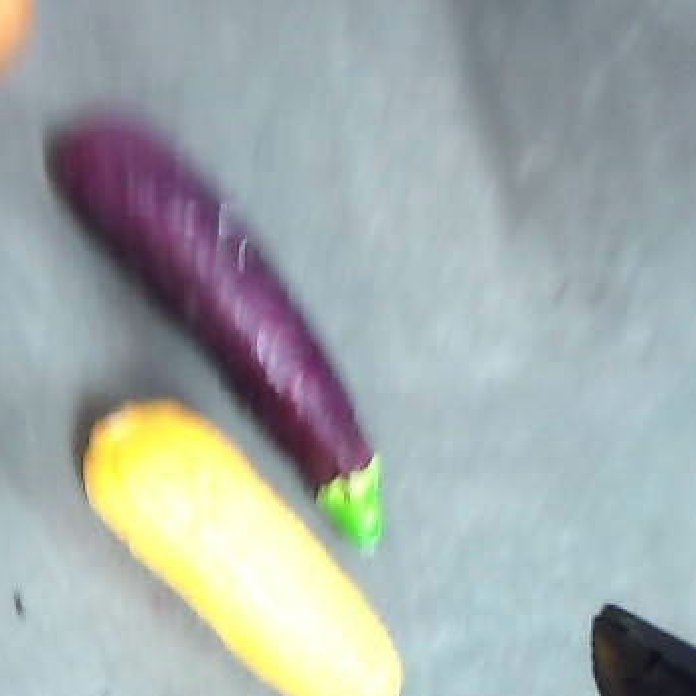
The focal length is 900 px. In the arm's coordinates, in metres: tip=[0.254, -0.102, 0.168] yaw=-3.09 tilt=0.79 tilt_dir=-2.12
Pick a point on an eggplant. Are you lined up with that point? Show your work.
Eggplant: pixel (220, 297)
Spot straight below the gripper: (31, 674)
Offset right in the image ≈ 0.042 m
Offset up in the image ≈ 0.115 m
Image right, in the arm's axes = (cos(yaw), sin(yaw)) = (cos(-3.09), sin(-3.09)) = (-0.999, -0.052)
Image up, in the arm's axes = (-sin(yaw), cos(yaw)) = (0.052, -0.999)
Move = offset right * image right + offset up * image up = 0.042 * (-0.999, -0.052) + 0.115 * (0.052, -0.999) = (-0.036, -0.117) m
Goal = tip + move = (0.254, -0.102) + (-0.036, -0.117) = (0.218, -0.219) m
Length of the move = sqrt((-0.036)^2 + (-0.117)^2) = 0.122 m
Lined up (within 0.02 m)? 0.122 >= 0.02, so no
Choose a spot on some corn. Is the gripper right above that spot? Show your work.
Corn: pixel (240, 560)
Spot straight below the gripper: (31, 674)
Offset right in the image ≈ 0.049 m
Offset up in the image ≈ 0.032 m
Image right, in the arm's axes = (cos(yaw), sin(yaw)) = (cos(-3.09), sin(-3.09)) = (-0.999, -0.052)
Image up, in the arm's axes = (-sin(yaw), cos(yaw)) = (0.052, -0.999)
Move = offset right * image right + offset up * image up = 0.049 * (-0.999, -0.052) + 0.032 * (0.052, -0.999) = (-0.047, -0.035) m
Goal = tip + move = (0.254, -0.102) + (-0.047, -0.035) = (0.207, -0.137) m
Length of the move = sqrt((-0.047)^2 + (-0.035)^2) = 0.059 m
Lined up (within 0.02 m)? 0.059 >= 0.02, so no
